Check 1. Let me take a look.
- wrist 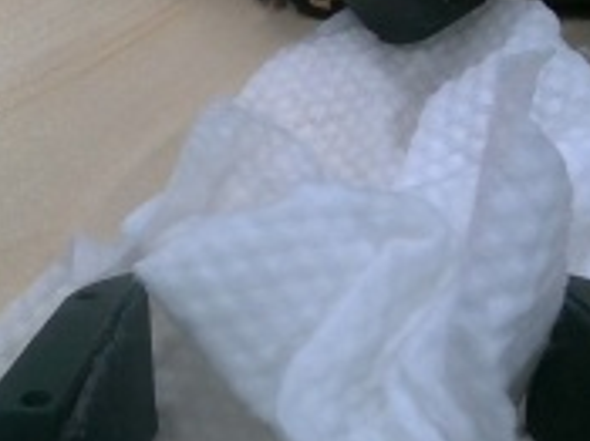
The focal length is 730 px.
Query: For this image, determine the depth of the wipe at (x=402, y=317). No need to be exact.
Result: 0.09 metres
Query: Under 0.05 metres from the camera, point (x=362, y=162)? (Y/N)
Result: N
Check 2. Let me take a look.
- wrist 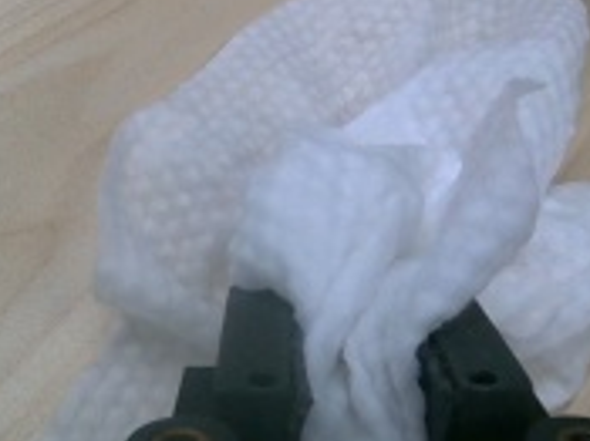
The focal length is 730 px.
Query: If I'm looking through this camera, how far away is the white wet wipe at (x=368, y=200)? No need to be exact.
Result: 0.10 metres
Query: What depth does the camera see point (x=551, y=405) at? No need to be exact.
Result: 0.10 metres
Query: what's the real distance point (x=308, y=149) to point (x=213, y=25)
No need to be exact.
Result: 0.06 metres
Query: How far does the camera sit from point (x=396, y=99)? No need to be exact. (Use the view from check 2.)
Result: 0.12 metres
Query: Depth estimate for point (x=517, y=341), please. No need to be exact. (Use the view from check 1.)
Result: 0.08 metres
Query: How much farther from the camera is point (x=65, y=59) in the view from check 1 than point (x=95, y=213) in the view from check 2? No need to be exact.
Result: 0.03 metres
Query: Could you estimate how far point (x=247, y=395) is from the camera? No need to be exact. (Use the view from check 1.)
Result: 0.08 metres
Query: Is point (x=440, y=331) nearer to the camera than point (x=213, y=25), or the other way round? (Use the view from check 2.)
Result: Point (x=440, y=331)
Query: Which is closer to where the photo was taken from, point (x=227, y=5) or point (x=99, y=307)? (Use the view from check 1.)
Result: Point (x=99, y=307)
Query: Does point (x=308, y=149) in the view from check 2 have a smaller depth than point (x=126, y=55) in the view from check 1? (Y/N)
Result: Y
